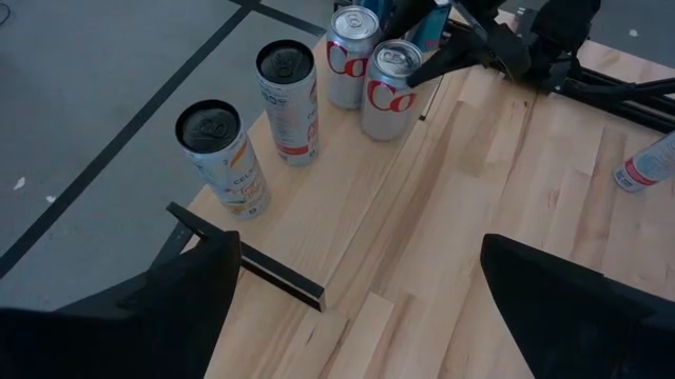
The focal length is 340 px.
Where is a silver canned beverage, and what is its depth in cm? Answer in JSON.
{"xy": [354, 35], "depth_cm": 37.7}
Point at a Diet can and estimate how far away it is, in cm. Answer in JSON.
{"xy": [394, 62], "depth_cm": 37.1}
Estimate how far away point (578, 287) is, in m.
0.071
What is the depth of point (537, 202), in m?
0.596
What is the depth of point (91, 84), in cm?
173.1
